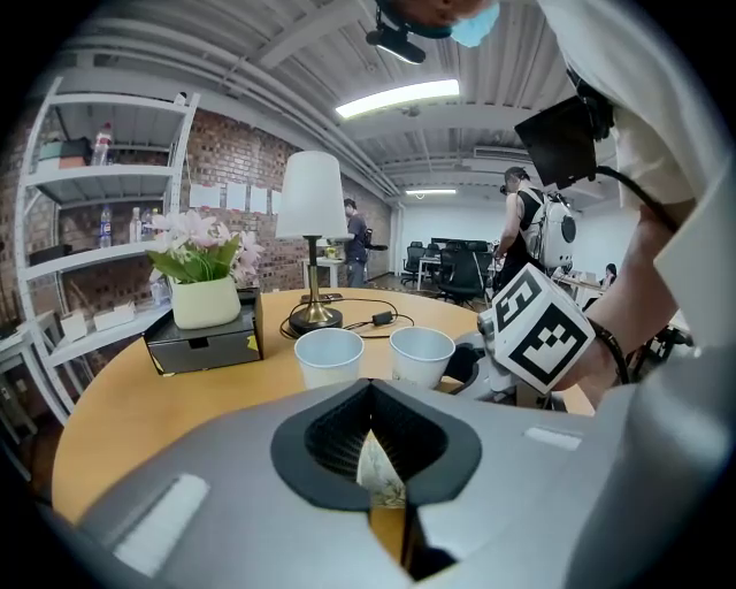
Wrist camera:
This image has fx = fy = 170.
camera range to the dark box at pixel <216, 351>: 22.1 centimetres
depth difference (the point at <445, 230> farther than the point at <317, 306>): 398.2 centimetres
the point at <507, 364> vs the point at <436, 343> closest: the point at <507, 364>
the point at <399, 272> to the point at <212, 357> depth separation: 502.1 centimetres
the point at <418, 217> depth from viewpoint: 458.4 centimetres
the point at <317, 306> distance from the dark box at pixel <216, 351>: 22.4 centimetres
